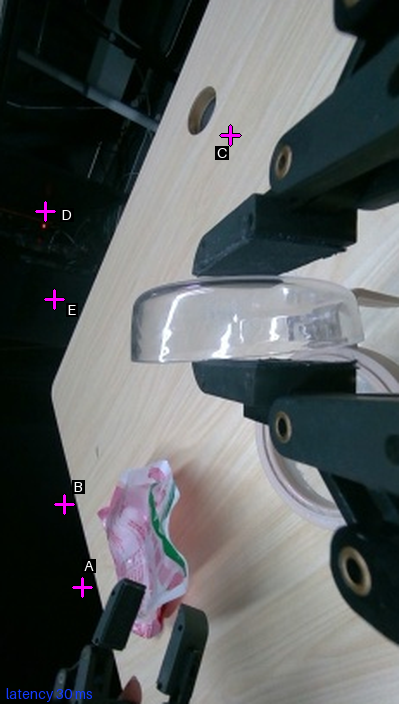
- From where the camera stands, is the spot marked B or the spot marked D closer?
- The spot marked B
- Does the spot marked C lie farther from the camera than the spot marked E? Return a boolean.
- False
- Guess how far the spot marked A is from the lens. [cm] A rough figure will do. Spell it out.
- One hundred sixteen centimetres
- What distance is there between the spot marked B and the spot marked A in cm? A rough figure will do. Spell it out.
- Twenty-nine centimetres
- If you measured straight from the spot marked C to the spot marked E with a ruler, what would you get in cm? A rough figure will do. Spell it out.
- One hundred thirty-seven centimetres
